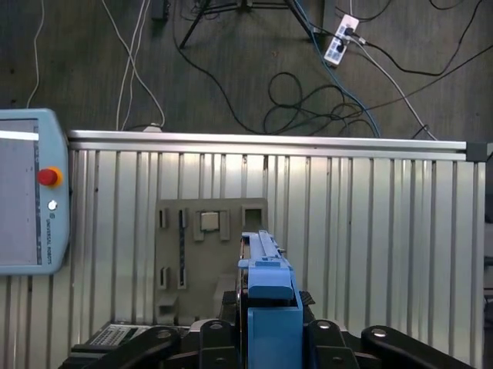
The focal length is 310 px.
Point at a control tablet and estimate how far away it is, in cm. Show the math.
Position in the image: (19, 193)
Edges: (35, 108), (35, 274)
Span in the image = 274 - 108 = 166 px
Actual span ≈ 29.4 cm
Depth = focal length · actual span / span in the image = 310 · 29.4 / 166 = 54.9 cm
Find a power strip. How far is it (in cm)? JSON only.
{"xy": [337, 41], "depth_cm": 140.7}
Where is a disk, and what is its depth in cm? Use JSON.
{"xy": [269, 287], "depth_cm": 12.0}
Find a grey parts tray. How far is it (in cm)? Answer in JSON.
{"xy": [209, 257], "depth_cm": 56.4}
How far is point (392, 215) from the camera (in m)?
0.58
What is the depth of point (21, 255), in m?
0.54
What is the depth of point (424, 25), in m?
1.44
